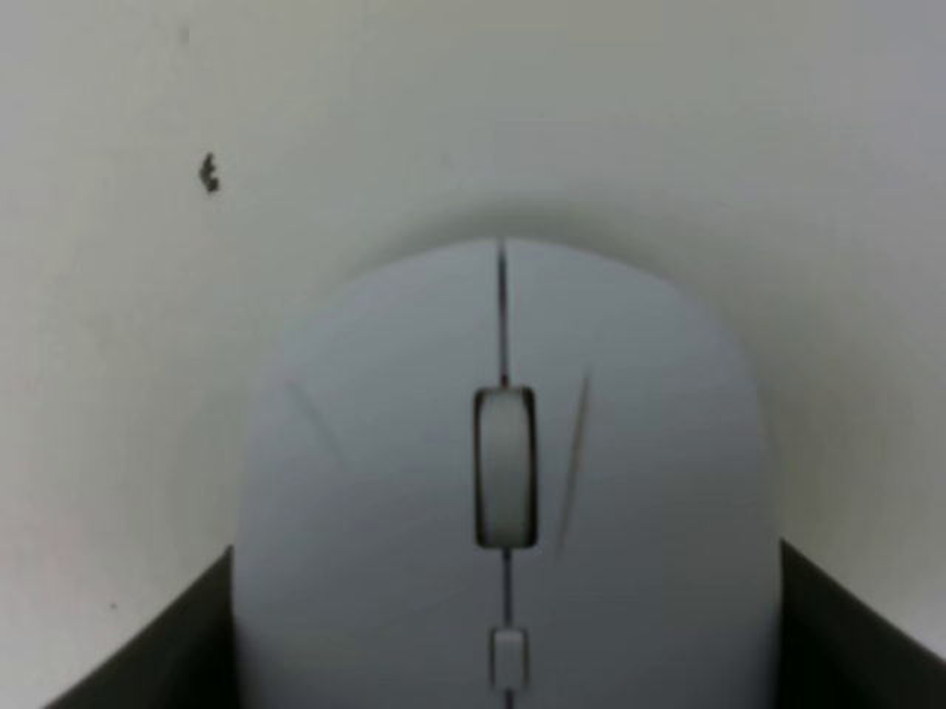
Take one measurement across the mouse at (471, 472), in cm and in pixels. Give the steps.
Actual size ≈ 5.6 cm
Edge pixels: (244, 472), (769, 472)
Size in pixels = 769 − 244 = 525 px
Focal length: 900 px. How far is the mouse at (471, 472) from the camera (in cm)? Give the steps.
Depth = focal length × actual size / size in pixels = 900 × 5.6 / 525 = 9.6 cm
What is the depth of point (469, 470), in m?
0.094
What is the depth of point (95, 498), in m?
0.124
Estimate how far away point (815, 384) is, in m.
0.120
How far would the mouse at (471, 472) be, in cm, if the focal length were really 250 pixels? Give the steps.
Depth = focal length × actual size / size in pixels = 250 × 5.6 / 525 = 2.7 cm
